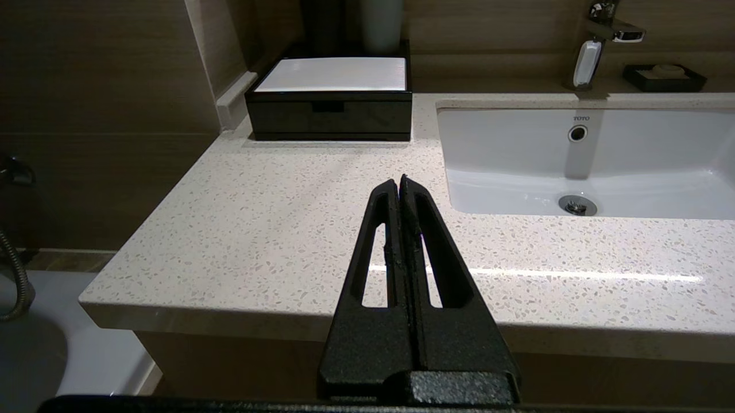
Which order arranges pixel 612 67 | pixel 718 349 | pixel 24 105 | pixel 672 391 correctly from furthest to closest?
pixel 612 67 → pixel 24 105 → pixel 672 391 → pixel 718 349

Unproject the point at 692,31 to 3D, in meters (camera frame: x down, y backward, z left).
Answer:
(-0.302, -0.611, -0.535)

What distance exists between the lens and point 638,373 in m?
0.305

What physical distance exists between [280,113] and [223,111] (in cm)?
9.8

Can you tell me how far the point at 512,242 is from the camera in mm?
341

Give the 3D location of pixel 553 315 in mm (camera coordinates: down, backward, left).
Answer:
(75, -279, -139)

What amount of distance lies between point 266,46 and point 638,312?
2.263ft

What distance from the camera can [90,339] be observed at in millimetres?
547

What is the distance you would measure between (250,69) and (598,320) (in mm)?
607

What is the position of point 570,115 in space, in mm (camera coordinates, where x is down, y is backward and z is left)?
(-161, -600, -328)

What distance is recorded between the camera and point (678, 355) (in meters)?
0.280

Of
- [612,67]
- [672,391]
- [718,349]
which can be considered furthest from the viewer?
[612,67]

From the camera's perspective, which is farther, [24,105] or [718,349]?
[24,105]

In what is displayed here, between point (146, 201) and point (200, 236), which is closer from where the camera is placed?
point (200, 236)

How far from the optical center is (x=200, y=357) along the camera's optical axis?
0.369 metres

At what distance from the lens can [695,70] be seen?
640mm

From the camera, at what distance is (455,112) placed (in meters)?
0.616

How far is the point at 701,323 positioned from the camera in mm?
267

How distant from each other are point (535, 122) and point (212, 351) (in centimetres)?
56.9

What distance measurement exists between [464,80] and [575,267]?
44.7cm

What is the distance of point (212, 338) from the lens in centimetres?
34.2

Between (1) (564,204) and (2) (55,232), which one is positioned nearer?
(1) (564,204)

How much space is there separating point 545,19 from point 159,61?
596mm
